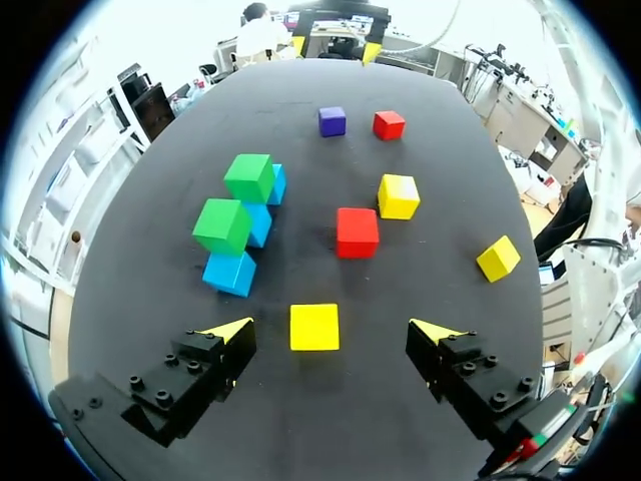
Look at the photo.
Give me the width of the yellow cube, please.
Close to 3 cm.
